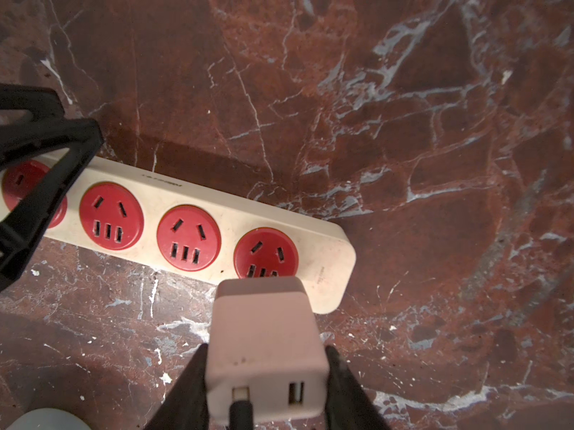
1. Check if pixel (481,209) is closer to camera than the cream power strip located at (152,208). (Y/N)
N
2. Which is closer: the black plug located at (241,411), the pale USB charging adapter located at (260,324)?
black plug
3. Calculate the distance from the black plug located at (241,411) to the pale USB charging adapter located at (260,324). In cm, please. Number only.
2.6
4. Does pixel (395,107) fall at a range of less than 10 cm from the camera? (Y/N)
N
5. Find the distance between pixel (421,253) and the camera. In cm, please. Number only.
17.0
